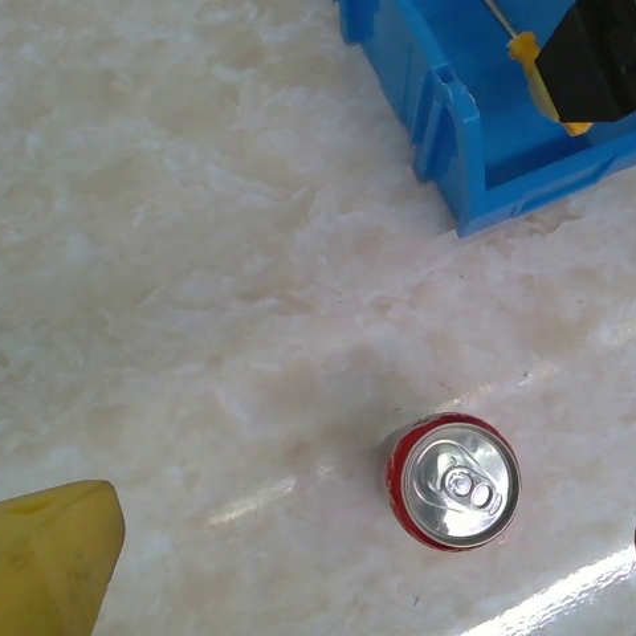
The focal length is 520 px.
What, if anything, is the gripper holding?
Nothing
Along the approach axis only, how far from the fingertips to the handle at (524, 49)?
About 25.7 cm, forward only.
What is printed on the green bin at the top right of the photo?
The bin at the top right is blue, not green, and no print can be made out on it.
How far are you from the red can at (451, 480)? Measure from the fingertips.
approx 15.1 cm
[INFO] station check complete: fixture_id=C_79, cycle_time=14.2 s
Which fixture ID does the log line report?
The log line reports fixture ID C_79.
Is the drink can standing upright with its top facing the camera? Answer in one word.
Yes
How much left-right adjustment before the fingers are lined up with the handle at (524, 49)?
My estimate is 8.0 cm to the right.
